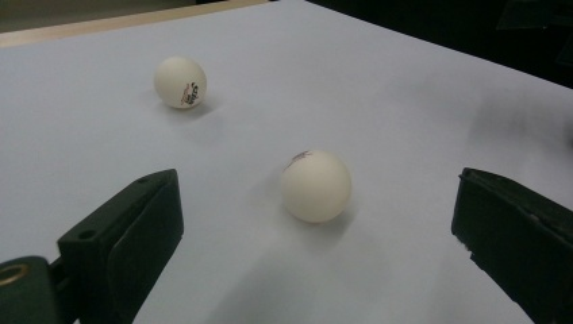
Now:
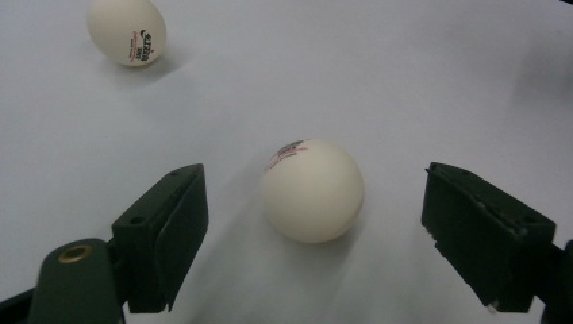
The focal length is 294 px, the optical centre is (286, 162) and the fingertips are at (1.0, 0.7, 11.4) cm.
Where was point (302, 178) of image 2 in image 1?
[309, 172]
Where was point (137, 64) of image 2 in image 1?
[184, 106]
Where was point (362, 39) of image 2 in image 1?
[353, 93]
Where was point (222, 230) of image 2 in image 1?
[246, 223]
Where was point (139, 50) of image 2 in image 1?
[189, 96]
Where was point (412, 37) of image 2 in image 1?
[391, 91]
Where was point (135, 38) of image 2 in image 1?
[188, 88]
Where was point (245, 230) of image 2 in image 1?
[265, 219]
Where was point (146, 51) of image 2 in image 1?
[193, 98]
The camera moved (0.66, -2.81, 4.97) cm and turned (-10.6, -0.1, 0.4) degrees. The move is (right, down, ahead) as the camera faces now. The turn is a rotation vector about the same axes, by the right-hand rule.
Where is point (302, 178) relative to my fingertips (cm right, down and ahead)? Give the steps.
Match in image 1: (309, 172)
Lens distortion: small
With the camera's turn undone = (309, 172) rotated by (10.6, 0.1, -0.4) degrees = (310, 117)
Shift in y = 117 - 178 = -61 px
Pixels from centre = 117 - 162 = -45 px
Depth = (focal length * move down - pixels from centre * move ahead) / shift = (294 * (-2.81) - (-45) * 4.97) / (-61) = (-826.14 - (-223.65)) / (-61) = -602.49 / (-61) = 9.9 cm
Right of the camera = (x - centre x) * depth / focal length = (302 - 286) * 9.9 / 294 = 0.5 cm
Down from the camera = (y - centre y) * depth / focal length = (178 - 162) * 9.9 / 294 = 0.5 cm
From the fingertips = (right, down, depth) - fingertips = (0.5, 0.5, 9.9) - (1.0, 0.7, 11.4) = (-0.5, -0.2, -1.5) cm
Between the fingers? yes
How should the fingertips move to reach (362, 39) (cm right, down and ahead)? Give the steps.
Match in image 1: (353, 93)
Lens distortion: small
With the camera's turn undone = (353, 93) rotated by (10.6, 0.1, -0.4) degrees = (357, 32)
Shift in y = 32 - 39 = -7 px, too small to triangulate
Depth by eye ≈ 23.0 cm
Right of the camera = (x - centre x) * depth / focal length = (362 - 286) * 23.0 / 294 = 5.9 cm
Down from the camera = (y - centre y) * depth / focal length = (39 - 162) * 23.0 / 294 = -9.6 cm
From the fingertips = (right, down, depth) - fingertips = (5.9, -9.6, 23.0) - (1.0, 0.7, 11.4) = (4.9, -10.3, 11.6) cm
Between the fingers? no
